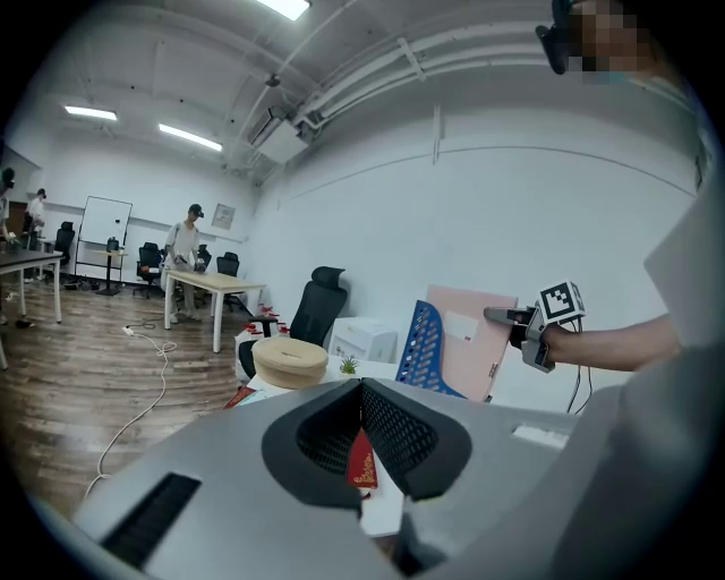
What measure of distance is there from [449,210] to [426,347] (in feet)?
3.014

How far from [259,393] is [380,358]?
82.0cm

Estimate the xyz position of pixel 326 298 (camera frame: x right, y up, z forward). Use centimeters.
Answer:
(-27.7, -7.4, 133.5)

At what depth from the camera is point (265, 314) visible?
204.8 cm

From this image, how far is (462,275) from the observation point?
0.899 m

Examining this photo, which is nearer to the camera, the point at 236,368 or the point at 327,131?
the point at 236,368

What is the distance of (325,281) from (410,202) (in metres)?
0.895

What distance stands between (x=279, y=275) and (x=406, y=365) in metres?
2.324

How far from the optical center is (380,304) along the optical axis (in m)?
1.236

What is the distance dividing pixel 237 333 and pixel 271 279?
101.0 cm

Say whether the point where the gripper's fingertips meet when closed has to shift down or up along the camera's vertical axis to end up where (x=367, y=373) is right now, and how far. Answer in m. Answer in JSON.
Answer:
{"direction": "down", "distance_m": 0.275}

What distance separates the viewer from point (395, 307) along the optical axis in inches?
45.40

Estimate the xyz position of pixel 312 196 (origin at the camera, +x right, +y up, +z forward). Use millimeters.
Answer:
(-646, 1205, 2025)

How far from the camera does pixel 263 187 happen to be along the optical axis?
3.732 meters

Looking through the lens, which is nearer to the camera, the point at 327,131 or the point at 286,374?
the point at 286,374

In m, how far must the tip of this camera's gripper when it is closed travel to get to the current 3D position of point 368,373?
0.589

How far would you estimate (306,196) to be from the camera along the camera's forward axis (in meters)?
2.125

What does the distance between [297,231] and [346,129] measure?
5.118ft

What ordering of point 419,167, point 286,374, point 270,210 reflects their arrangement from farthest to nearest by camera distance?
point 270,210 → point 419,167 → point 286,374

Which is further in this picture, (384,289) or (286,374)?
(384,289)

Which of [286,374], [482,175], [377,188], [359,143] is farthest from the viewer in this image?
[359,143]

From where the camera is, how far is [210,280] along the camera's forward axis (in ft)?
5.685

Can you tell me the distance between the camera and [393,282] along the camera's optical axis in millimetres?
1186

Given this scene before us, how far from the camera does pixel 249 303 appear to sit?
328.6cm

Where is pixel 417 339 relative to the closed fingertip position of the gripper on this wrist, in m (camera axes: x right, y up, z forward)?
(0.160, -0.099, 0.384)

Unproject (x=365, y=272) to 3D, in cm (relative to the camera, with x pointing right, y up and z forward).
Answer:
(2.7, 13.3, 135.4)

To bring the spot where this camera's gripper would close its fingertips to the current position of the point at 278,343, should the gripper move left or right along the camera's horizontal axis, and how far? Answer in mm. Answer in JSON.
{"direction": "left", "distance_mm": 278}
